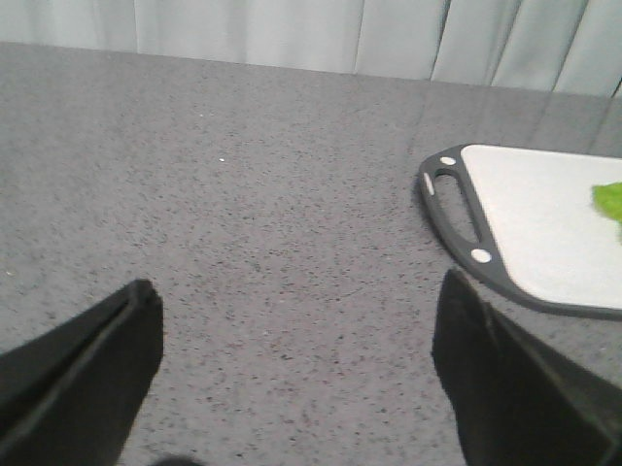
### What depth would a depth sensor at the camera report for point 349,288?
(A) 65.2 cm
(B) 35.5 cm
B

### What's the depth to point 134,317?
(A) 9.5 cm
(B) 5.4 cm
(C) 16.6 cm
A

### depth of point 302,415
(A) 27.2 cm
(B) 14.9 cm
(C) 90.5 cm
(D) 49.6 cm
A

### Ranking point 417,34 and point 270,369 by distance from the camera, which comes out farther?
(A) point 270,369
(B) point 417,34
B

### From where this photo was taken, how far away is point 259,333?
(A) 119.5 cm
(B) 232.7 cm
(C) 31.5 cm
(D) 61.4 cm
C

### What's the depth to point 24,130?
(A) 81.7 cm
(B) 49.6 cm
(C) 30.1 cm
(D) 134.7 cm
B

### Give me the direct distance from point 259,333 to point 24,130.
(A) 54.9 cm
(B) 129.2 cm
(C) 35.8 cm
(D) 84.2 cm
C

